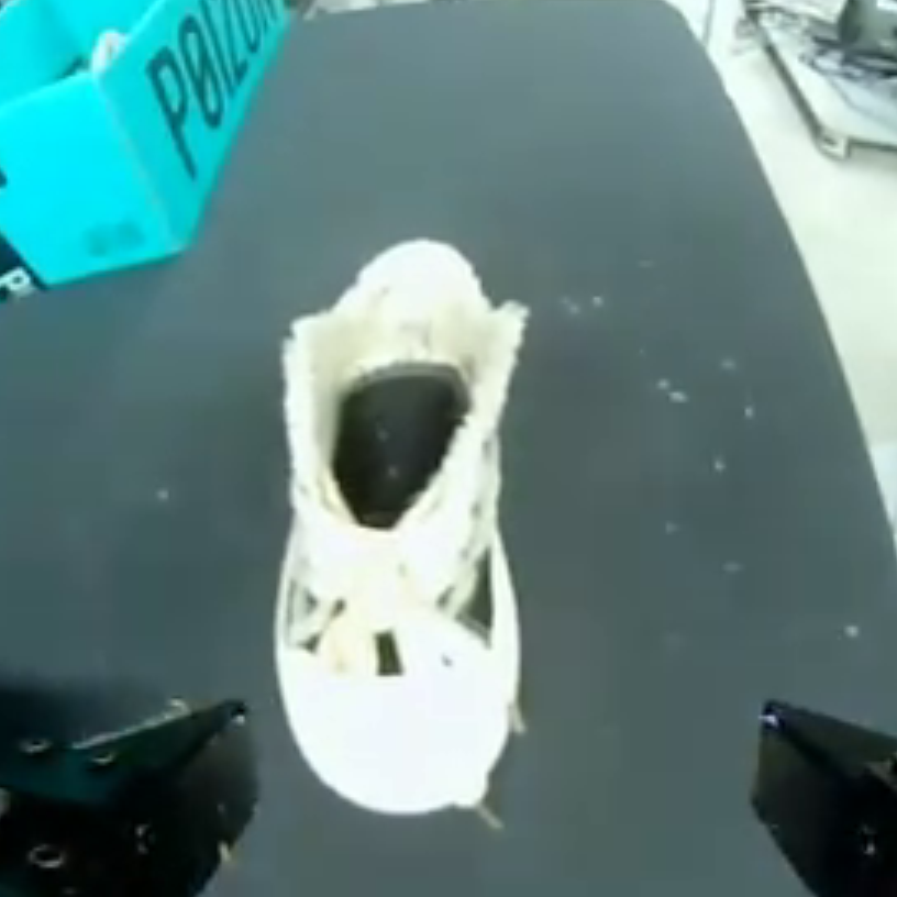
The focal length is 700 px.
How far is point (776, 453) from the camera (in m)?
0.333
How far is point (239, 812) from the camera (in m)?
0.101
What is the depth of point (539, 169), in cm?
45.0
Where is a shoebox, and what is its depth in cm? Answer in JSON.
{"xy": [61, 156], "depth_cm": 33.5}
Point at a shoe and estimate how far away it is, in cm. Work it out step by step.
Location: (397, 605)
Edges: (293, 525), (494, 529)
Size in the image = sqrt((494 - 293)^2 + (529 - 525)^2) = 201 px
Real size ≈ 7.2 cm
Distance = focal length * real size / size in the image = 700 * 7.2 / 201 = 25.1 cm
